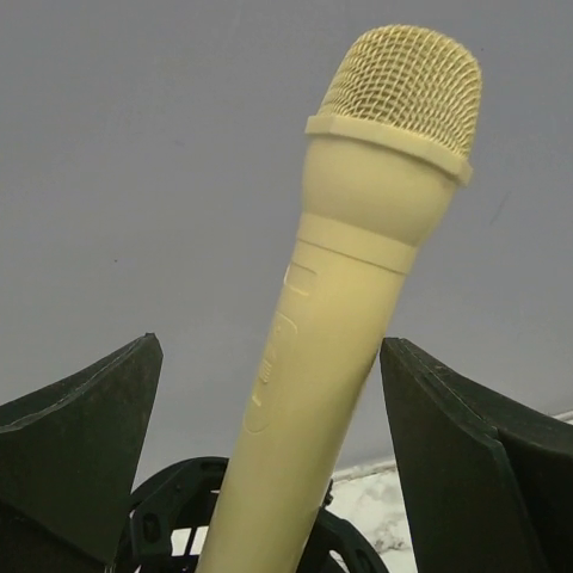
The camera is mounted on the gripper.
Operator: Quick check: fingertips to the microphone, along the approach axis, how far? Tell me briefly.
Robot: 21 millimeters from the fingertips.
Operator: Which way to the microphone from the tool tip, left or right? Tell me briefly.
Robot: Right!
